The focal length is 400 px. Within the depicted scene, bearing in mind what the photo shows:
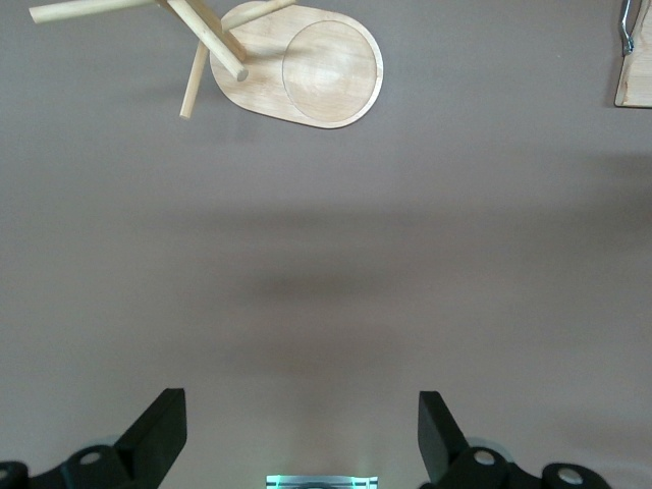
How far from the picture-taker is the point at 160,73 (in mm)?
494

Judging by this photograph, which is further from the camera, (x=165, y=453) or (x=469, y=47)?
(x=469, y=47)

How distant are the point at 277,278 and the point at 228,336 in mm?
123

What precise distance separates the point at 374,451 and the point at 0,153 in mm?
716

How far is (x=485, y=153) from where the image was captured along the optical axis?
529 mm

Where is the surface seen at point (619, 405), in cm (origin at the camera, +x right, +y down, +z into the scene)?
(48.6, 26.2, 65.4)

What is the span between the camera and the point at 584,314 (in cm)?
60.2

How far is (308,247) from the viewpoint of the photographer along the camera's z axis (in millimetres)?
563

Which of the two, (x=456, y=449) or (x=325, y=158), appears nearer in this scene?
(x=456, y=449)

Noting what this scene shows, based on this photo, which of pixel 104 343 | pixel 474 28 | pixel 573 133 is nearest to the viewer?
pixel 474 28

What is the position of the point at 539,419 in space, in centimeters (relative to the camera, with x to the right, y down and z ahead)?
(35.4, 28.7, 65.9)

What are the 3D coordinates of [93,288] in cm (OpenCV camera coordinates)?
(-34.7, 5.9, 57.6)

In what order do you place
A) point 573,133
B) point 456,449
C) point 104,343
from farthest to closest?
point 104,343 → point 573,133 → point 456,449

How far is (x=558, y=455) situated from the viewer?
26.87 inches

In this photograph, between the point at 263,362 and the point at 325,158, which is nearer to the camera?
the point at 325,158

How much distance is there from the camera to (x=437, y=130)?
1.704 ft

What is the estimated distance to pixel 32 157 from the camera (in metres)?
0.520

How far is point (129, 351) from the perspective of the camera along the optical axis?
60.9 cm

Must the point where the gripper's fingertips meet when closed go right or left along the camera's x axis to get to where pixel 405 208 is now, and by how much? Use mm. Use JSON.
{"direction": "right", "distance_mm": 117}

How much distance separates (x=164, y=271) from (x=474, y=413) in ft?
1.781

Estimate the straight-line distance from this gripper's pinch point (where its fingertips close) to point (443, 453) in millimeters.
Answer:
65

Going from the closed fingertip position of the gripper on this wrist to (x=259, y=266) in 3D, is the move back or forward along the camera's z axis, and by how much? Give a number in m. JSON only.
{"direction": "forward", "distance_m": 0.406}

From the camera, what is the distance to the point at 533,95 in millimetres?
509

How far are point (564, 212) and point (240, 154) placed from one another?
1.502 ft

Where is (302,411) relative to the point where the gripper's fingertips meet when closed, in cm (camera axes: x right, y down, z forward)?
(-3.4, 20.4, 48.3)

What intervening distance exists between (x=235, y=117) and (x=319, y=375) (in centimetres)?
40.3

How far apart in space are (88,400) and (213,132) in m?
0.479
